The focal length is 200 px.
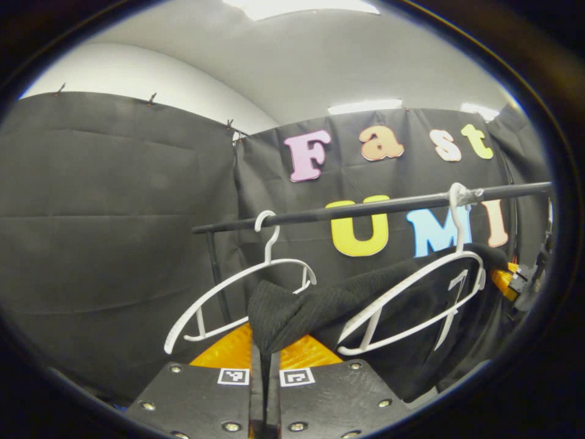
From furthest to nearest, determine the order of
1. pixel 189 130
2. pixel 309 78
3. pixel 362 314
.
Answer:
pixel 309 78 → pixel 189 130 → pixel 362 314

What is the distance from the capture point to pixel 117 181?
1.736 ft

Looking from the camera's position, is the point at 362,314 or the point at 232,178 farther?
the point at 232,178

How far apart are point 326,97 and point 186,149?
254.6 centimetres

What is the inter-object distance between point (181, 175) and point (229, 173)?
382 millimetres

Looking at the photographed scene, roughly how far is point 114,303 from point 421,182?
148.3 centimetres

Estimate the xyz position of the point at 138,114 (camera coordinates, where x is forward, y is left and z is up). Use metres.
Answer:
(0.603, 0.737, 0.619)

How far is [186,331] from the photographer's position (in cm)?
65.4

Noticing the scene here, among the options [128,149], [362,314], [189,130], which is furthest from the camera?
[189,130]

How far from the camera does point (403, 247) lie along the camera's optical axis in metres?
0.810

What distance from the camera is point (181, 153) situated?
863 millimetres

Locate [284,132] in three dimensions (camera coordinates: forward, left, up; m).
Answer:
(1.204, 0.037, 0.669)

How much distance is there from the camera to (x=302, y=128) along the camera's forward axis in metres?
1.162

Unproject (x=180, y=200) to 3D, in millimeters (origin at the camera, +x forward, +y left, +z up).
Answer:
(814, 532, 105)

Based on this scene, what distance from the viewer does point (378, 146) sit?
0.957 meters

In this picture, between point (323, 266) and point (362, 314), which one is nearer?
point (362, 314)

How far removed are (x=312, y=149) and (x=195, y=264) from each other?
98.2 cm

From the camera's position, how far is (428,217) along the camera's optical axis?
2.563 ft

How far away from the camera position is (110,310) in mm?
393

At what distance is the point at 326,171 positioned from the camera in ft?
3.513

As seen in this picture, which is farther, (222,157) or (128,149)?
(222,157)

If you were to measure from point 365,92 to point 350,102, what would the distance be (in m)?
0.346

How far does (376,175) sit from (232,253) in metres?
0.940
